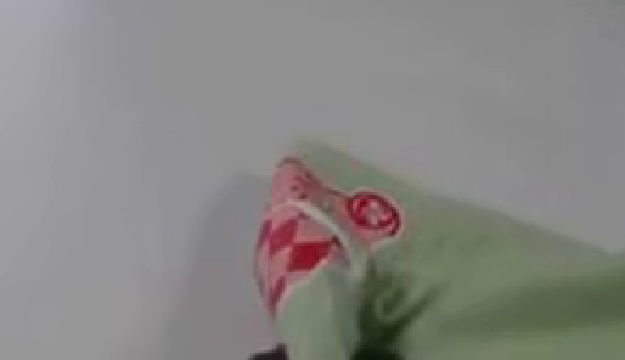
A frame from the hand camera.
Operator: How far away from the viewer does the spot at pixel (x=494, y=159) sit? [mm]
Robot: Roughly 362mm from the viewpoint.
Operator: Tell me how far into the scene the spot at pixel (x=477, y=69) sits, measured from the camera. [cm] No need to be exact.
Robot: That's 43cm.
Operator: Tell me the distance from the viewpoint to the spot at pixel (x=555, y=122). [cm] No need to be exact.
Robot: The spot at pixel (x=555, y=122) sits about 40cm away.
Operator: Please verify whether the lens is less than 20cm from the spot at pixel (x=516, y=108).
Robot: no
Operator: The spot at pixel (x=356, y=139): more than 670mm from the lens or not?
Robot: no
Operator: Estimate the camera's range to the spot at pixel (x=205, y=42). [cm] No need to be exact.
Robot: Somewhere near 40cm.
